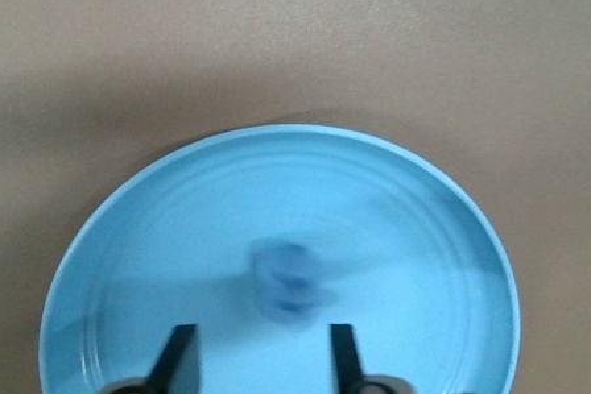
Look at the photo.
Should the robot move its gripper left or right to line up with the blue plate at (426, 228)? Right
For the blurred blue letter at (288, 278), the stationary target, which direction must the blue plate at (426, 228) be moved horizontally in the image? Left
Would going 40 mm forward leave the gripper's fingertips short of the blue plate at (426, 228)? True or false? True
